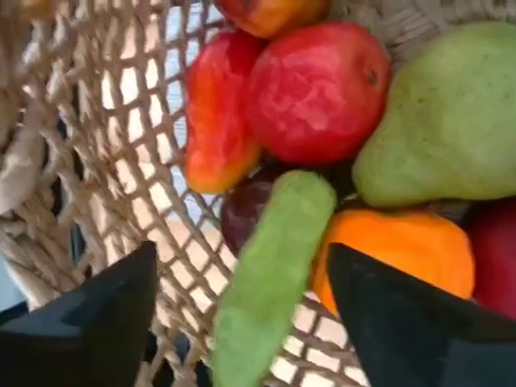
Suppose the green pear at (x=464, y=143) stays put and the red apple at (x=318, y=80) gets nudged toward it. Seen from the camera, does the red apple at (x=318, y=80) slide right or left?
[A] left
[B] right
=> [B] right
Which of the red apple at (x=318, y=80) or the green pear at (x=464, y=143) could be slid left, as the camera sees it, without getting any closer to the other?
[A] the green pear
[B] the red apple
=> [B] the red apple
If you cropped rows off the top of the photo one at a time, which of the green pear at (x=464, y=143) or the red apple at (x=318, y=80) would disappear first?
[A] the green pear
[B] the red apple
=> [B] the red apple
